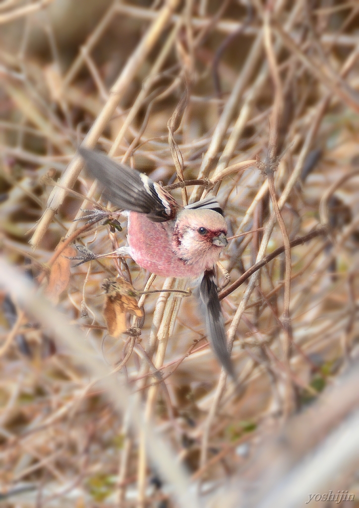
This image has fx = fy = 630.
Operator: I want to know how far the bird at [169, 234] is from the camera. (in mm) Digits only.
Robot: 323
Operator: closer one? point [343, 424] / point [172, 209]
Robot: point [343, 424]
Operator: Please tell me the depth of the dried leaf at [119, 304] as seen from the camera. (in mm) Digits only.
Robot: 332
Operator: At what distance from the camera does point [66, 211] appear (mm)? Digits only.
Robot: 358
